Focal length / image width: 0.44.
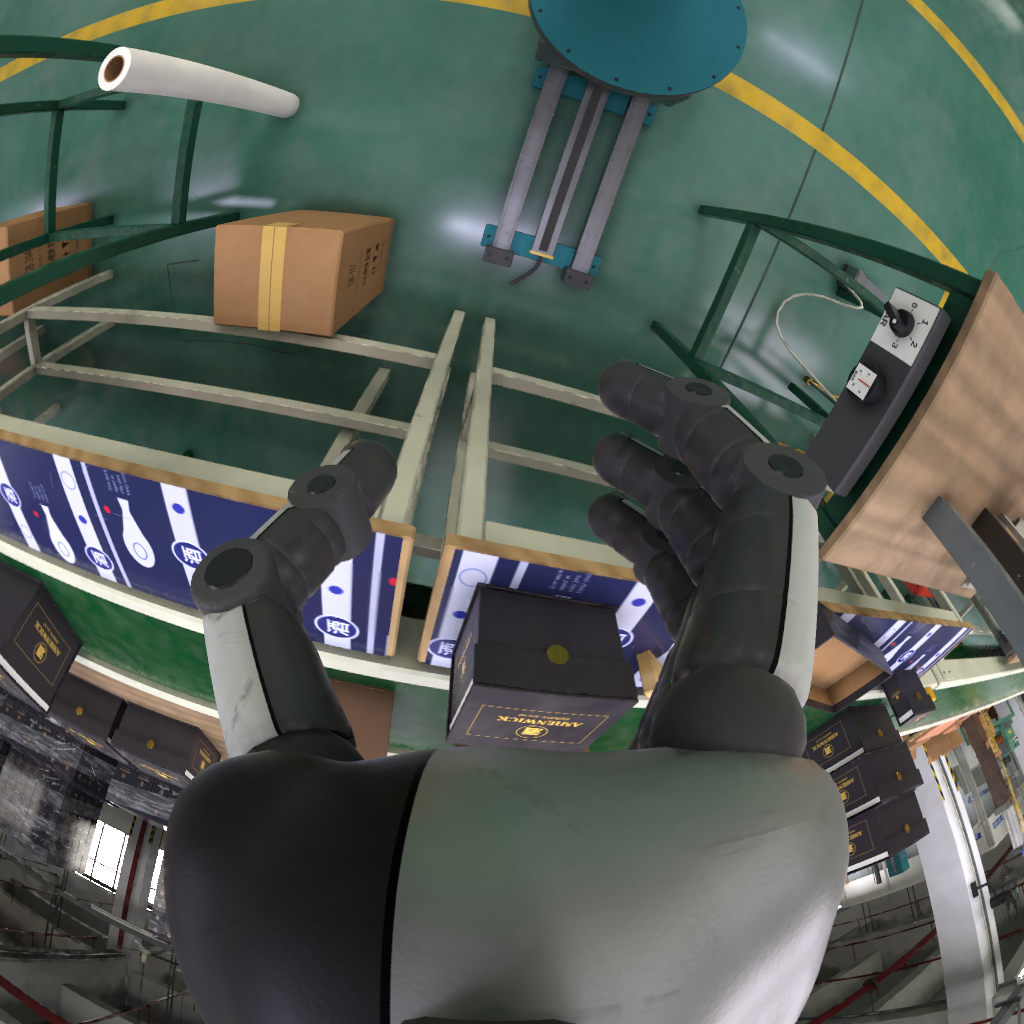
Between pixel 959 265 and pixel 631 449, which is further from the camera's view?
pixel 959 265

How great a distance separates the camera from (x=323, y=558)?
10.1cm

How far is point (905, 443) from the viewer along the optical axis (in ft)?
1.150

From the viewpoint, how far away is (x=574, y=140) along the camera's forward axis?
0.788m

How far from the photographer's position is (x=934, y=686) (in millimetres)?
802

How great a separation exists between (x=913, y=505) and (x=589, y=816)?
61.1 centimetres

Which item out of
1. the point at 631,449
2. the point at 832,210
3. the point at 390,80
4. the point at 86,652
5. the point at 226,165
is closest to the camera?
the point at 631,449

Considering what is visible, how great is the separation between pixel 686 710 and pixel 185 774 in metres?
1.151

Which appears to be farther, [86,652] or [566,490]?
[566,490]

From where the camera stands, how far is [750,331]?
110.9cm

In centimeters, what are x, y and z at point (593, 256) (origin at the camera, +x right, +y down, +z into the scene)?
(19.8, -62.0, 96.5)

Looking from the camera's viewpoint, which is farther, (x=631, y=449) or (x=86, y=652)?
(x=86, y=652)

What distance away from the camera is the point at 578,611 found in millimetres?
465

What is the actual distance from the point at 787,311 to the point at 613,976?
57.00 inches

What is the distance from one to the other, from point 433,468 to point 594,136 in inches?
41.78

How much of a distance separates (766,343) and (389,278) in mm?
1076

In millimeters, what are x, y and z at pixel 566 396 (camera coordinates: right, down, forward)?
(105, -223, 849)

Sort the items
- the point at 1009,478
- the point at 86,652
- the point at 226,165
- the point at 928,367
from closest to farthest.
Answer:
the point at 928,367, the point at 1009,478, the point at 86,652, the point at 226,165

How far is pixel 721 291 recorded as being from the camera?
0.785 m

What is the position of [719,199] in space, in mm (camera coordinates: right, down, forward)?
(530, -798, 877)

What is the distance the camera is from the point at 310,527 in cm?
10.0

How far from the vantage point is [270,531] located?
3.74 inches

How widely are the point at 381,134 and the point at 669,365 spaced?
3.236 ft
